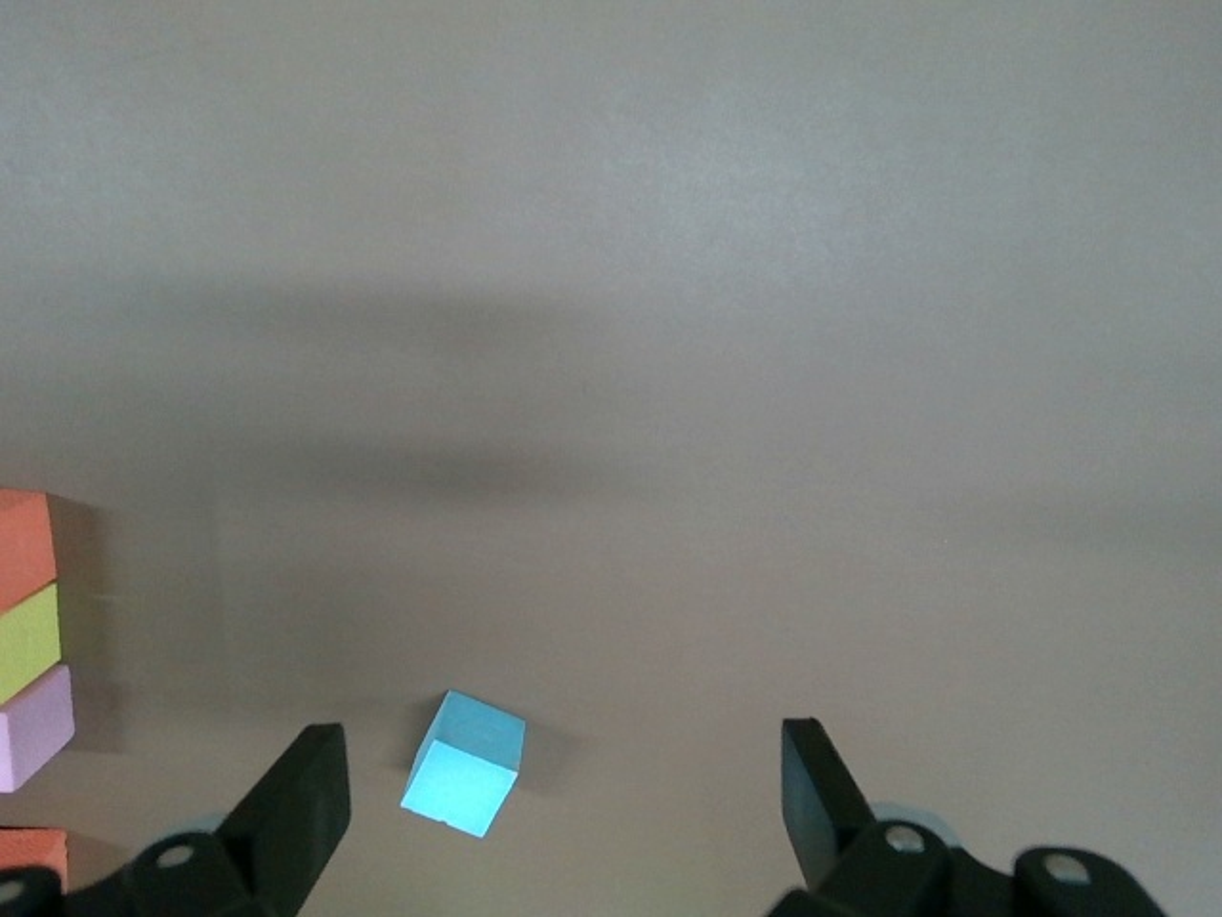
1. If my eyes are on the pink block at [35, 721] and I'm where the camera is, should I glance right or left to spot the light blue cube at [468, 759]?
right
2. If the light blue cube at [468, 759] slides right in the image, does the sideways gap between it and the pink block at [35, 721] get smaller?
no
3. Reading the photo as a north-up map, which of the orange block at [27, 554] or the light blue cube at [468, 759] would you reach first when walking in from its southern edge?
the light blue cube
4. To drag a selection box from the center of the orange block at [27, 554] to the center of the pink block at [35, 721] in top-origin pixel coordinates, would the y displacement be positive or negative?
positive
